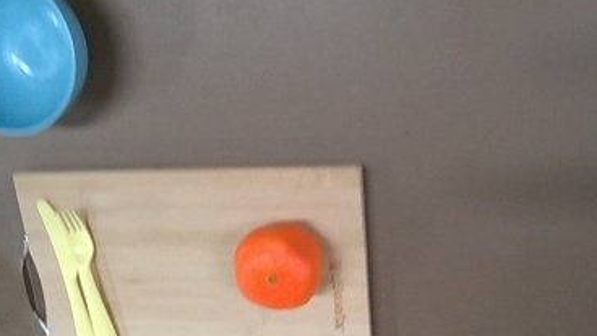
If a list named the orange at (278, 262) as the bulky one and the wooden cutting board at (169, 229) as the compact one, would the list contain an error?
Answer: Yes
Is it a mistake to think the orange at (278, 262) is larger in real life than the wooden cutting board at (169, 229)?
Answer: Yes
